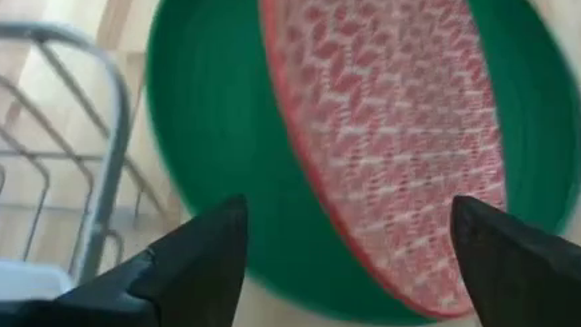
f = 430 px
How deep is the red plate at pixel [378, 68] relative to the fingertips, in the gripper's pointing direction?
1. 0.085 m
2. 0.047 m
1

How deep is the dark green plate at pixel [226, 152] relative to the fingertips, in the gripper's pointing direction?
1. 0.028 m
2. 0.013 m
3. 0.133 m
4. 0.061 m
3

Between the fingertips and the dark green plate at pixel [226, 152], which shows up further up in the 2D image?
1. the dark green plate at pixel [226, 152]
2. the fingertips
1

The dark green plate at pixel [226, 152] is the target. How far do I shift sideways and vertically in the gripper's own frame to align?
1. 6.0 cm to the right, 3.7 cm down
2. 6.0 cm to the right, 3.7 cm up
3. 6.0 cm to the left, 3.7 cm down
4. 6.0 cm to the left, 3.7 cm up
3

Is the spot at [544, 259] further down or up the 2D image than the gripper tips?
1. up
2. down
2

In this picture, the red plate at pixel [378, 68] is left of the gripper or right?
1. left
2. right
2

